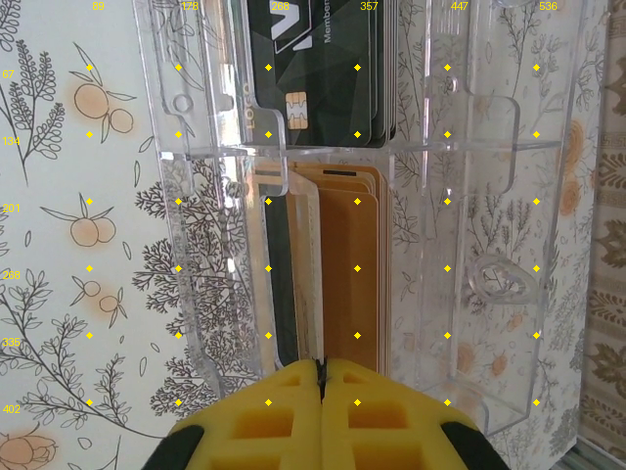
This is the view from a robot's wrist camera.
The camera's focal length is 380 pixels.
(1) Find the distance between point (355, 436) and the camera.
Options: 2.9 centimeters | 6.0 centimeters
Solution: 6.0 centimeters
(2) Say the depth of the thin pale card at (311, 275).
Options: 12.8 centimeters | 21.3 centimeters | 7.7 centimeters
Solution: 12.8 centimeters
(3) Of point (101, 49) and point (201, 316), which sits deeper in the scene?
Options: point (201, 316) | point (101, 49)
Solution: point (201, 316)
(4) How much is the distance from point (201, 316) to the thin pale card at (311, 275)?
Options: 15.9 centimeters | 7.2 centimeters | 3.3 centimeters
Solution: 7.2 centimeters
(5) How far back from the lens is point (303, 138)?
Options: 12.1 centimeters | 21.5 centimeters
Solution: 12.1 centimeters
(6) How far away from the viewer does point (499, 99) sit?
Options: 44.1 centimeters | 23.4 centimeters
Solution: 23.4 centimeters
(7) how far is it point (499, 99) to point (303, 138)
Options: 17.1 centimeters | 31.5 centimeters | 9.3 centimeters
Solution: 17.1 centimeters
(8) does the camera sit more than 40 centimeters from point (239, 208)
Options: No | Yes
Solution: No
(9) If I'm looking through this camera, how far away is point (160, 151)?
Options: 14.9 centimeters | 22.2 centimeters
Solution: 14.9 centimeters
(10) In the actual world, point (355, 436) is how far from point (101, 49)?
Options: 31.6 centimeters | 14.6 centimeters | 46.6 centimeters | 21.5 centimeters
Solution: 14.6 centimeters
